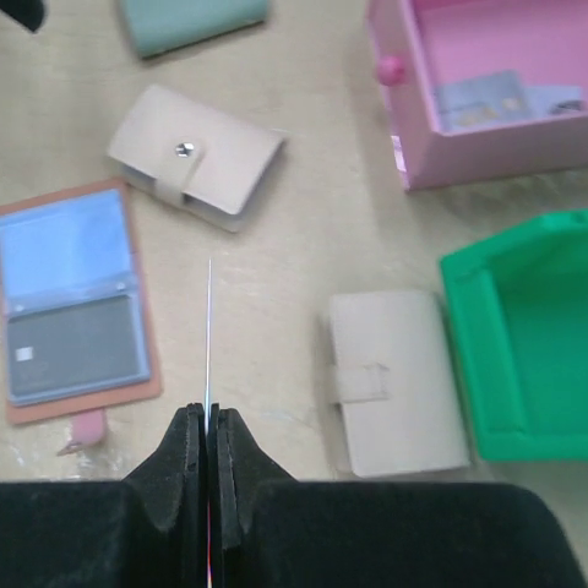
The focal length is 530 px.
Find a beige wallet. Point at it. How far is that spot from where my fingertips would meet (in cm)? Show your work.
Where the fingertips would meet: pixel (209, 431), depth: about 14.6 cm
Beige wallet: pixel (195, 156), depth: about 35.5 cm
Forward = object depth - fingertip depth = 35.5 - 14.6 = 20.9 cm
Right of the fingertips: about -1.3 cm
Down from the fingertips: about -13.2 cm
Distance = sqrt(forward^2 + right^2 + down^2) = sqrt(20.9^2 + (-1.3)^2 + (-13.2)^2) = 24.8 cm
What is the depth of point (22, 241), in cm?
37.7
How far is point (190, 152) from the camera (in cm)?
36.0
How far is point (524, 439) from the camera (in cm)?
27.3
